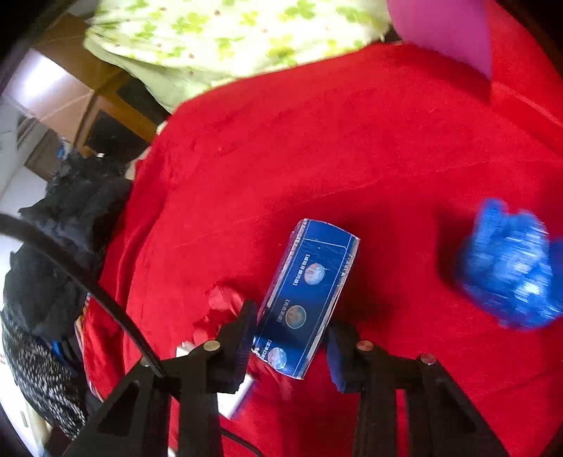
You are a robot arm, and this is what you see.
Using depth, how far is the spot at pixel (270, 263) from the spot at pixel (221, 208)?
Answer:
They're about 138 mm apart.
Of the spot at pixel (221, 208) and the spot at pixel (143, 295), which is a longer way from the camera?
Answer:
The spot at pixel (143, 295) sits farther back.
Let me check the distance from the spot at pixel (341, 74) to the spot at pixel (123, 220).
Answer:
It's about 653 mm.
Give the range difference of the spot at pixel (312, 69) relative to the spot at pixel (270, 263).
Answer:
It's 128 mm farther away.
